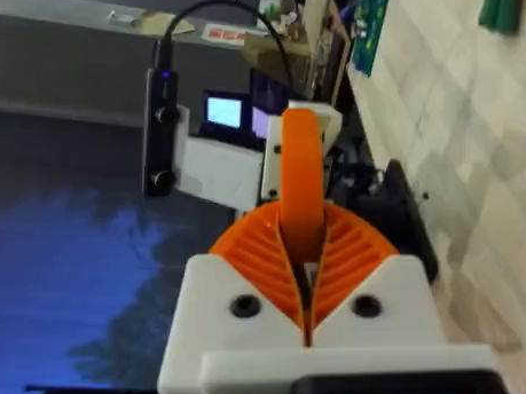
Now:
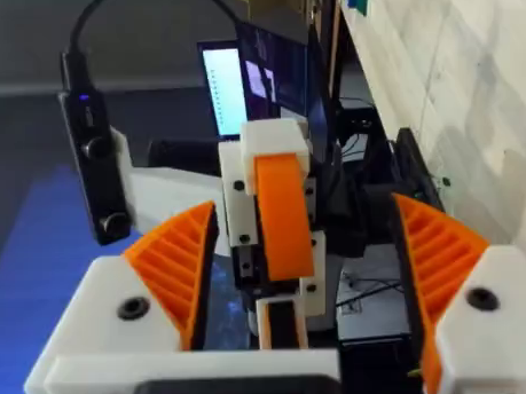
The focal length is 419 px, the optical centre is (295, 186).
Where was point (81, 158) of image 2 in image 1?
[151, 122]
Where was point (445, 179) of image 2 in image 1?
[424, 193]
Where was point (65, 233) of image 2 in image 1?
[28, 251]
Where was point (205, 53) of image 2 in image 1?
[210, 100]
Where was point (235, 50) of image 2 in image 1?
[240, 101]
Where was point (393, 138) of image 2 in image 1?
[383, 167]
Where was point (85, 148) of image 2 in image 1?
[157, 114]
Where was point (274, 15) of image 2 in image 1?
[277, 79]
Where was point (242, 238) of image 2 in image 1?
[271, 193]
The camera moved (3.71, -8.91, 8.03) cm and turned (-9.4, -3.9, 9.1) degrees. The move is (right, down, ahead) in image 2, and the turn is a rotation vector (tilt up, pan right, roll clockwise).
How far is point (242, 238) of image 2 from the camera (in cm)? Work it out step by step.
Match in image 1: (271, 193)
Lens distortion: small
Corrected for the turn = (271, 193) rotated by (9.4, 3.9, -9.1) degrees = (295, 126)
Parallax in y = 126 - 238 = -112 px
Pixels from centre = 126 - 186 = -60 px
Depth = (focal length × move down - pixels from centre × move ahead) / parallax = (419 × (-8.91) - (-60) × 8.03) / (-112) = (-3733.29 - (-481.8)) / (-112) = -3251.49 / (-112) = 29.0 cm
